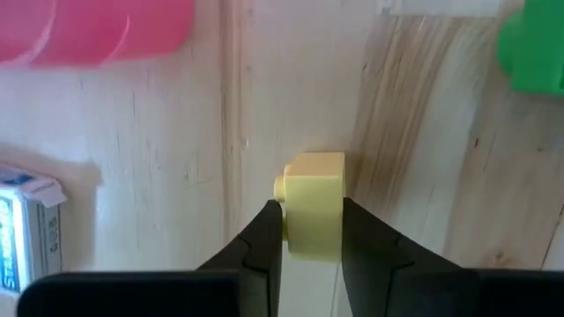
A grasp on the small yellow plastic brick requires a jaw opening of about 1.9 cm.
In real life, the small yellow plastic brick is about 3.9 cm long.
